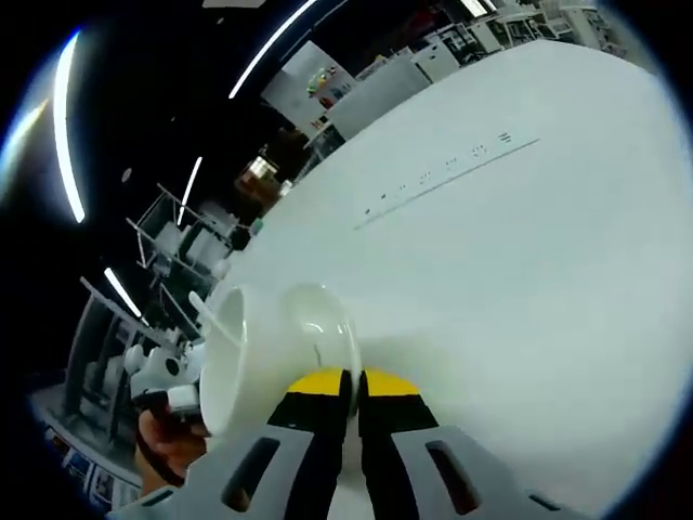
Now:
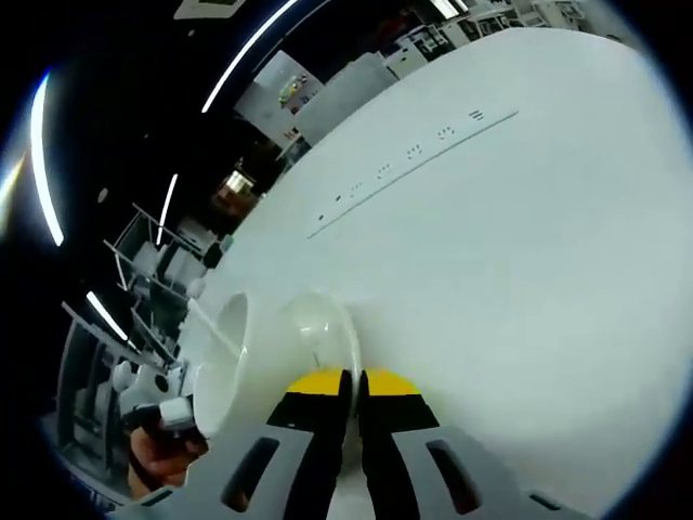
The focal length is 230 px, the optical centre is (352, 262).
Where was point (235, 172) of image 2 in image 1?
[259, 158]
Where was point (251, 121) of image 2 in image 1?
[278, 109]
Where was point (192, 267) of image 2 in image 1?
[214, 248]
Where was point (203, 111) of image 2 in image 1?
[229, 96]
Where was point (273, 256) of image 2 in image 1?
[314, 243]
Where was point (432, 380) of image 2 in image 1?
[459, 342]
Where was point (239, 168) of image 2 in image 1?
[263, 154]
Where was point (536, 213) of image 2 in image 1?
[540, 229]
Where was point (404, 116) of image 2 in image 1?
[439, 126]
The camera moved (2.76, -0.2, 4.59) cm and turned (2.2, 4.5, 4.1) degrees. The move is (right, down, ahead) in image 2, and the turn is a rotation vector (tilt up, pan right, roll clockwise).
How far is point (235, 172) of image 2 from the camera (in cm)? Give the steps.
In image 1: (259, 158)
Lens distortion: too large to triangulate
Depth by eye ≈ 452.4 cm
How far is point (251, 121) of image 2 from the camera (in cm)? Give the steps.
In image 1: (278, 109)
Lens distortion: too large to triangulate
Depth by eye ≈ 426.8 cm
